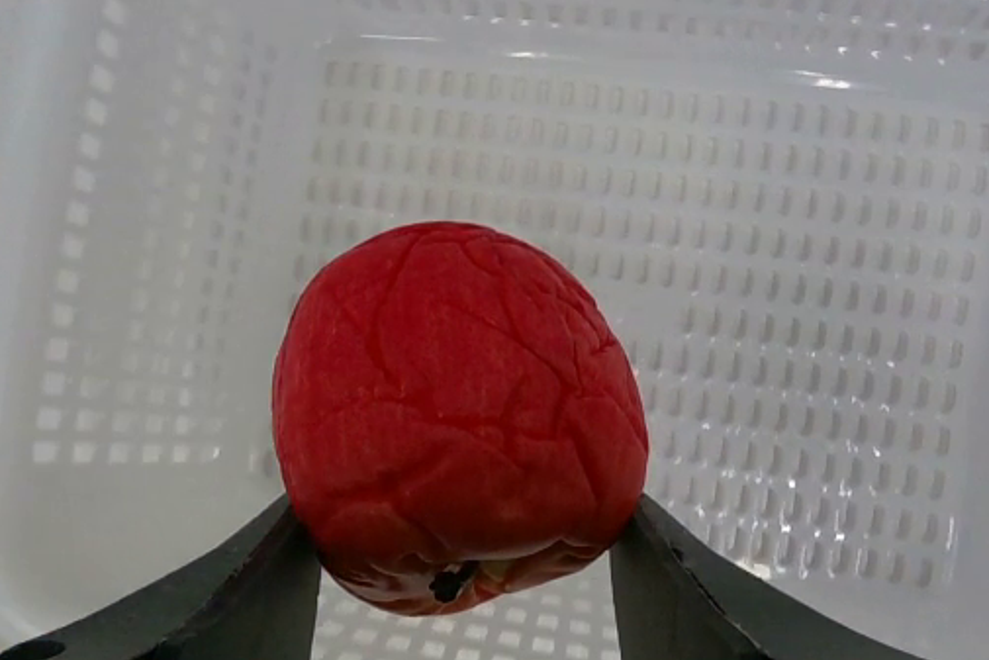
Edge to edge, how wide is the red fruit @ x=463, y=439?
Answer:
6cm
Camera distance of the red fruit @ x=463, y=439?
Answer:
11cm
